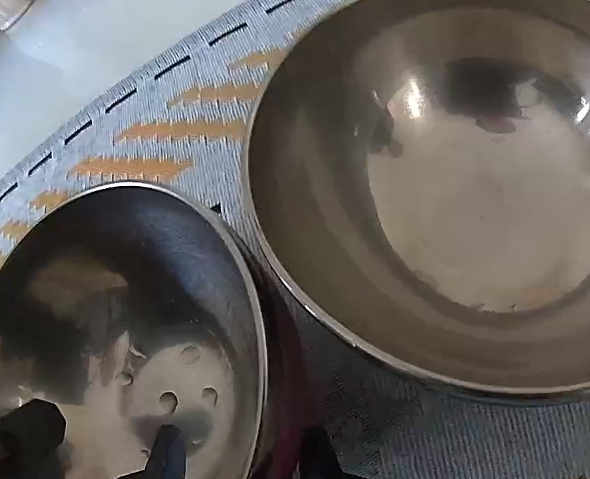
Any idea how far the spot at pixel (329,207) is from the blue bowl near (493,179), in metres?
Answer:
I get 0.047 m.
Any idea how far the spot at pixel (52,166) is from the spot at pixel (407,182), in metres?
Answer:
I get 0.251 m.
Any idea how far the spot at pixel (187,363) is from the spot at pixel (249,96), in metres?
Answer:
I get 0.137 m.
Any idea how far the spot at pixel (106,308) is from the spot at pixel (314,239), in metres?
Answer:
I get 0.081 m.
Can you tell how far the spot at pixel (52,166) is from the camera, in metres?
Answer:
Estimated at 0.270 m.
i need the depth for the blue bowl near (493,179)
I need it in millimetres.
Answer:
Estimated at 111 mm.
